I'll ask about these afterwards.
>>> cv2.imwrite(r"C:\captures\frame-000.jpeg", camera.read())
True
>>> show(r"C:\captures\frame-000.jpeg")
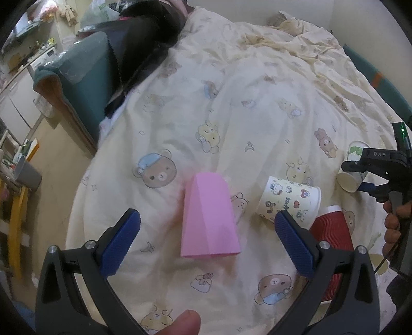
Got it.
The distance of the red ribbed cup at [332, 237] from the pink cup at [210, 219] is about 16 cm.
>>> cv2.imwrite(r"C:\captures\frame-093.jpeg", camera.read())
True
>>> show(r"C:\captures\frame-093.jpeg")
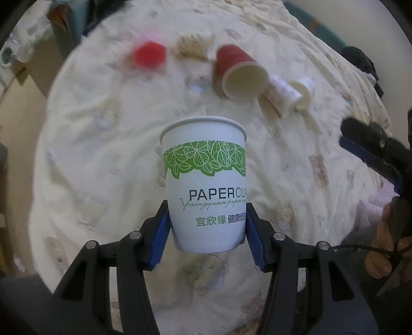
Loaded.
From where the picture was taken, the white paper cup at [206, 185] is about 9 cm away.
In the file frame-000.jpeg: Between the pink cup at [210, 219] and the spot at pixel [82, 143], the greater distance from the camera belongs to the spot at pixel [82, 143].
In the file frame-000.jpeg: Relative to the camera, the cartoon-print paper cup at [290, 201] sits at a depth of 16 cm.
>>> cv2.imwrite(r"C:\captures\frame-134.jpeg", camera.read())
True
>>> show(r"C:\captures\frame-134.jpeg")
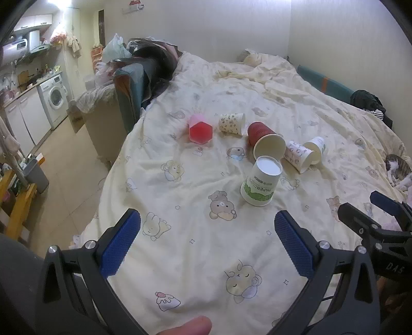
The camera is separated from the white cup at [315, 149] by 36 cm.
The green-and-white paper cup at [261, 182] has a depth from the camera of 27 cm.
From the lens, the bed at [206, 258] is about 20 cm away.
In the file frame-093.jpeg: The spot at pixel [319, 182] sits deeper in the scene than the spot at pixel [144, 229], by 18 cm.
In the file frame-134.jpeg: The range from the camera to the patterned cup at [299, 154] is 34 cm.
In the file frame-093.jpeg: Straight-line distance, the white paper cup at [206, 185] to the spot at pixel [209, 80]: 24 cm.
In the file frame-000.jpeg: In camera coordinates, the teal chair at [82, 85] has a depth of 19 cm.
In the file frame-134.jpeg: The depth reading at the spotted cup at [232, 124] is 44 cm.
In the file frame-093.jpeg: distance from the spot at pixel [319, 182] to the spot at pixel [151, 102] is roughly 34 cm
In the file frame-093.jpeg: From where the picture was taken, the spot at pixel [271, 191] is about 22 cm away.
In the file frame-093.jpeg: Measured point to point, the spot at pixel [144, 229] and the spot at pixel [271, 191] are 20 cm apart.
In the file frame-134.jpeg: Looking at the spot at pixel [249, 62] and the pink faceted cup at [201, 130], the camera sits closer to the pink faceted cup at [201, 130].
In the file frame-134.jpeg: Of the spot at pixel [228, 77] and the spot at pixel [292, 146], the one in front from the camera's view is the spot at pixel [292, 146].
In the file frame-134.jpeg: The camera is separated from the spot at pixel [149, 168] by 32 cm.
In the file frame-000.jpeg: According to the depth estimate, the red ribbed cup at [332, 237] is 13 cm from the camera.
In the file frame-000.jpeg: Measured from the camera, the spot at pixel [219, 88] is 31 cm away.
